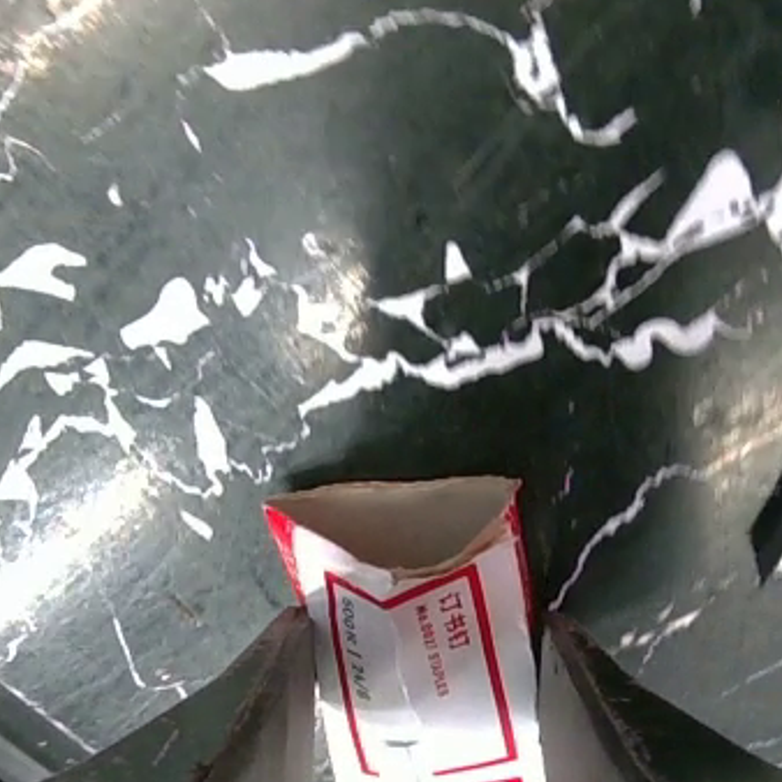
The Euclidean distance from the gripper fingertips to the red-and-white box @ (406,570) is 2.1 cm.
